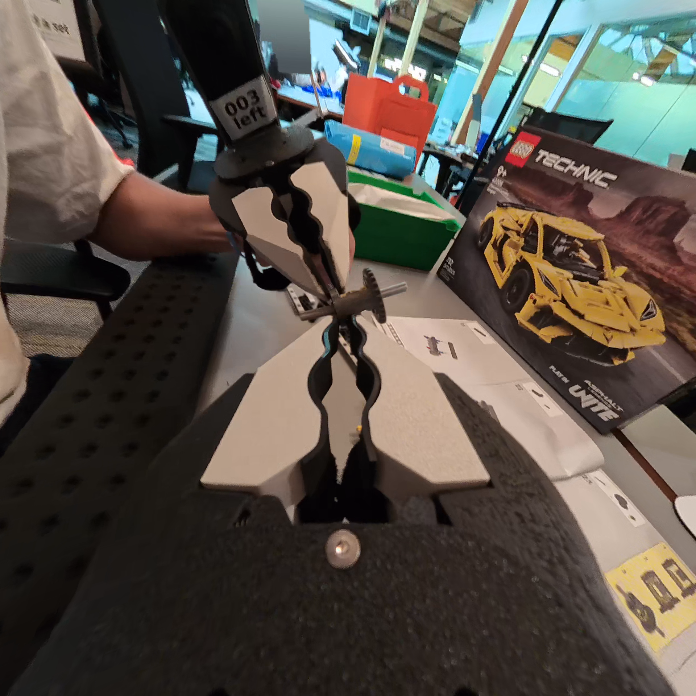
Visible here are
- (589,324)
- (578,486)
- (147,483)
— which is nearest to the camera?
(147,483)

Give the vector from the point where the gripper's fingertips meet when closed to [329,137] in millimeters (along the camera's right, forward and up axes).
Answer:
(-66, 911, 751)

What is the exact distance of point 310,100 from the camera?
8.286ft

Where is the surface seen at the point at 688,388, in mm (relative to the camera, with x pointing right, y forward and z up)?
(395, 339, -47)

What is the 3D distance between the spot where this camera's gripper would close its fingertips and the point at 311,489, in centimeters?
9.3

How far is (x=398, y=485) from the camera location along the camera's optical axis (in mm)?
68

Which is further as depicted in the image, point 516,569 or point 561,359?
point 561,359

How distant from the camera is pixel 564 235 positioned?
397mm

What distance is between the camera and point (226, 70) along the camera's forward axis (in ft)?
0.567

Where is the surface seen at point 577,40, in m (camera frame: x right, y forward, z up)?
(3.608, 4.595, 4.841)

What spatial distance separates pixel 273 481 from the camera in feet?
0.211

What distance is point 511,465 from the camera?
0.067m

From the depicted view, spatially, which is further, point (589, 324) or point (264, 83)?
point (589, 324)

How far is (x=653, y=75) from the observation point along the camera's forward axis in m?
3.538

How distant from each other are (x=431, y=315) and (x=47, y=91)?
48.0 centimetres

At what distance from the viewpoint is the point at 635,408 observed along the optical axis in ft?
1.122

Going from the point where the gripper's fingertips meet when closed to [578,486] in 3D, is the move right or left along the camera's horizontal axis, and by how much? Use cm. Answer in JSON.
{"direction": "right", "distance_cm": 23.5}

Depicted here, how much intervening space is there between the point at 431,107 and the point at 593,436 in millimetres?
1389

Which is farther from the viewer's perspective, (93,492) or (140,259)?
(140,259)

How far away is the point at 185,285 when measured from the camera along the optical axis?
0.334 m

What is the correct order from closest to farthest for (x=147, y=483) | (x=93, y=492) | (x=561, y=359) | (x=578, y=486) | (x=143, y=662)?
(x=143, y=662), (x=147, y=483), (x=93, y=492), (x=578, y=486), (x=561, y=359)

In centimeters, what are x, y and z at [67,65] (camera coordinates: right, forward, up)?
(-48.2, 50.2, 48.7)

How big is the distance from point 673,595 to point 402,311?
39.0cm

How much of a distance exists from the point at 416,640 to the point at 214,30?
251 mm

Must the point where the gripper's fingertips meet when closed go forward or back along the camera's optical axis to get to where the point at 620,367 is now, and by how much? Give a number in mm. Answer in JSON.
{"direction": "forward", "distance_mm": 200}

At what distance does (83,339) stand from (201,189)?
703mm

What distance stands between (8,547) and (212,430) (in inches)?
6.93
